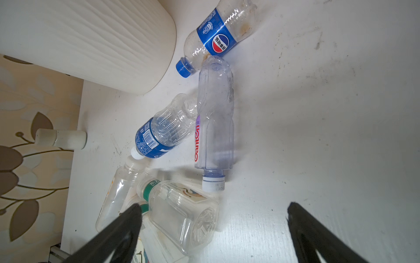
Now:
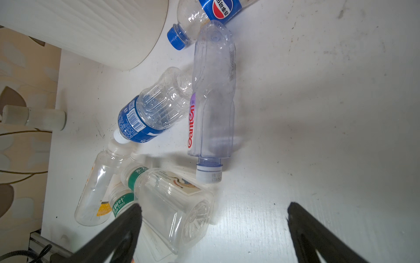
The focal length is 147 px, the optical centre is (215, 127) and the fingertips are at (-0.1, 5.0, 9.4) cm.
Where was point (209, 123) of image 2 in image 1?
[212, 139]
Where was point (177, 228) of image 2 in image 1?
[186, 233]
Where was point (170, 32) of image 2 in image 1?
[178, 64]
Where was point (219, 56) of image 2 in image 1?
[219, 82]
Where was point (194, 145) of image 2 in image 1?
[199, 159]
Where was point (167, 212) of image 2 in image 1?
[179, 220]
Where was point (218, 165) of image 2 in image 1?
[221, 176]
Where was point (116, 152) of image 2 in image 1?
[132, 167]
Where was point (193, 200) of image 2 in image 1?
[200, 207]
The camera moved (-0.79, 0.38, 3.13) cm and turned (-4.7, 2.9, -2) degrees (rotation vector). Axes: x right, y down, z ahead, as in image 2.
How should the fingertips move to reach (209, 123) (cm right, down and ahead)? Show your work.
Match in image 1: (212, 139)
Lens distortion: small
Corrected for the turn = (212, 139) rotated by (4.7, -2.9, 2) degrees = (204, 127)
Disparity in x = 204 - 209 = -5 px, too small to triangulate
Estimated depth ≈ 16.4 cm
Right of the camera = (x - centre x) · depth / focal length = (209 - 215) · 16.4 / 147 = -0.7 cm
Down from the camera = (y - centre y) · depth / focal length = (123 - 127) · 16.4 / 147 = -0.4 cm
From the fingertips = (right, down, depth) - fingertips = (-0.7, -0.4, 16.4) - (-0.1, 5.0, 9.4) = (-0.6, -5.4, 7.0) cm
Would the fingertips close on that exact spot? no
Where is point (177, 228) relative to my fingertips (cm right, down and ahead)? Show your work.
Match in image 1: (186, 233)
Lens distortion: small, but non-square pixels can throw off triangulation
Estimated depth ≈ 15.2 cm
Right of the camera ≈ -3.9 cm
Down from the camera ≈ 9.8 cm
From the fingertips = (right, down, depth) - fingertips = (-3.9, 9.8, 15.2) - (-0.1, 5.0, 9.4) = (-3.8, 4.8, 5.8) cm
Would the fingertips close on that exact spot? no
